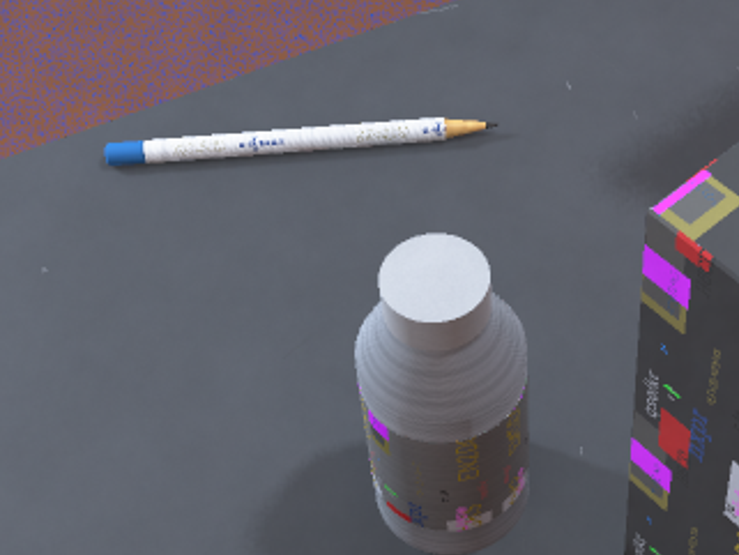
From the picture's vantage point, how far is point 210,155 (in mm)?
629

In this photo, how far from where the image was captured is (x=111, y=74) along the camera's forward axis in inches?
75.02

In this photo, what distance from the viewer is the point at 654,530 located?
0.446 meters

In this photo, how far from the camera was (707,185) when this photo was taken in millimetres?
356

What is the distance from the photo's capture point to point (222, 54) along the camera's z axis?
191.2 centimetres

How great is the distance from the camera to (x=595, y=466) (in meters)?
0.539

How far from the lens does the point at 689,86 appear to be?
636mm
